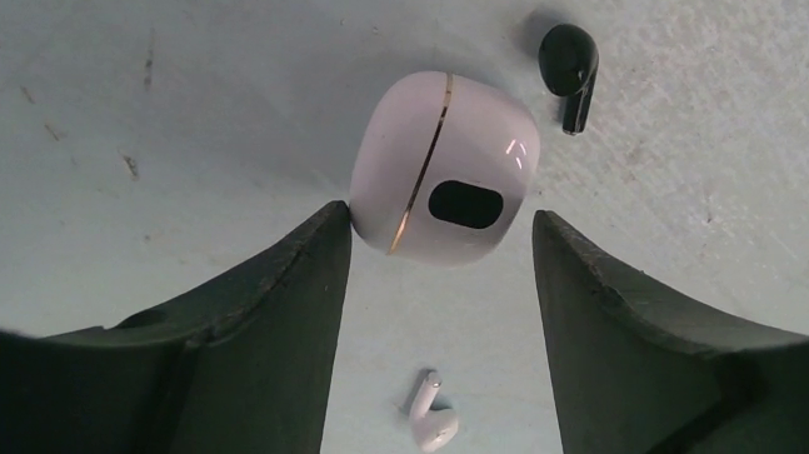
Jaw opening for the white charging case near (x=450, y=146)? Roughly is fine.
4 cm
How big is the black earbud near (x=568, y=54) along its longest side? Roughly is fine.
3 cm
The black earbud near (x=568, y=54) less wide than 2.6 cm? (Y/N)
Y
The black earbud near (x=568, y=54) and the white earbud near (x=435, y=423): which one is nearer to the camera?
the black earbud
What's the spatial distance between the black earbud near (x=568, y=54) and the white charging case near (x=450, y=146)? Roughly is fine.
4 cm
